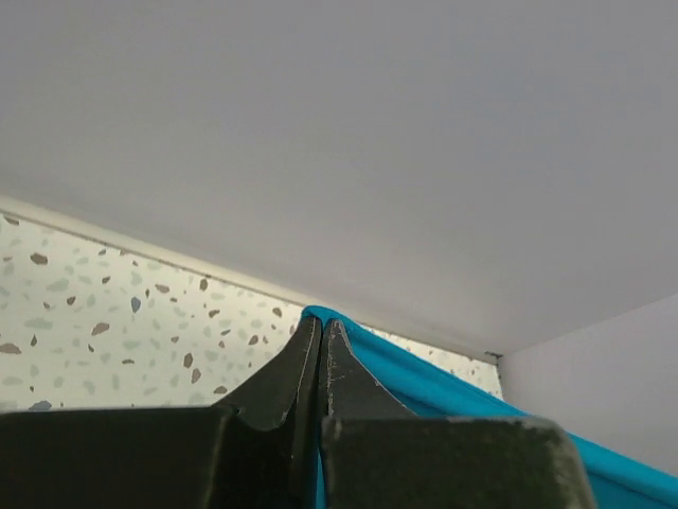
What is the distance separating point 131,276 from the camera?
1.861ft

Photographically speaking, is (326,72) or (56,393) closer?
(326,72)

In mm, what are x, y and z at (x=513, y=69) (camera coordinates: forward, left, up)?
(399, -163, 183)

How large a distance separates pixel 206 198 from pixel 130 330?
0.646ft

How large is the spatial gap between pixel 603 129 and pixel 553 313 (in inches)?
19.14

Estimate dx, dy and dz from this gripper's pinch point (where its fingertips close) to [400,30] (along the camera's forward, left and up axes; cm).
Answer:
(21.7, -5.7, 22.7)

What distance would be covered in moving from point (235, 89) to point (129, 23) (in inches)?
4.03

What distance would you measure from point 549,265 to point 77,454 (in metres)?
0.761

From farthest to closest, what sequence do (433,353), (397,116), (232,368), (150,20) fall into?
(433,353)
(232,368)
(397,116)
(150,20)

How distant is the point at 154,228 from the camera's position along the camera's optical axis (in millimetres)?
593

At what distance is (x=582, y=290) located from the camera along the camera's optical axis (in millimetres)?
768

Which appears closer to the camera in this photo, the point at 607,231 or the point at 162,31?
the point at 162,31

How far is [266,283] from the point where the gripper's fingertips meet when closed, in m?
0.566

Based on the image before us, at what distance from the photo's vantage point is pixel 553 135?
467 millimetres

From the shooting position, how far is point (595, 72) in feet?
1.324

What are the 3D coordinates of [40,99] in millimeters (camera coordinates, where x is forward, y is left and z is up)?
(416, 311, 162)

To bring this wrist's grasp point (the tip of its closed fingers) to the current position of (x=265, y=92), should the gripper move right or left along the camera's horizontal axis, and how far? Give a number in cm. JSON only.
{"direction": "left", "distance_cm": 7.3}

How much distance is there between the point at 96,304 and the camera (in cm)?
52.3

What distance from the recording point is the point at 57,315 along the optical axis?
1.611ft

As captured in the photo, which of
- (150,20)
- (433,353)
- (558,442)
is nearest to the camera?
(558,442)

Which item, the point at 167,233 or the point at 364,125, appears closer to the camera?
the point at 364,125

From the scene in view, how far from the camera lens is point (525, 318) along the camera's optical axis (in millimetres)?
867

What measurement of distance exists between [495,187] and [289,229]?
0.289 m

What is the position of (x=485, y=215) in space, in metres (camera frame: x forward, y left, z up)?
(0.586, -0.199, 0.060)

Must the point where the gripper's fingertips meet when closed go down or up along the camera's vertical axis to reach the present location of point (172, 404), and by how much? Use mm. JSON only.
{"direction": "down", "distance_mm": 162}

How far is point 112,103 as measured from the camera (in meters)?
0.423

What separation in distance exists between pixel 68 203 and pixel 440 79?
49.4 cm
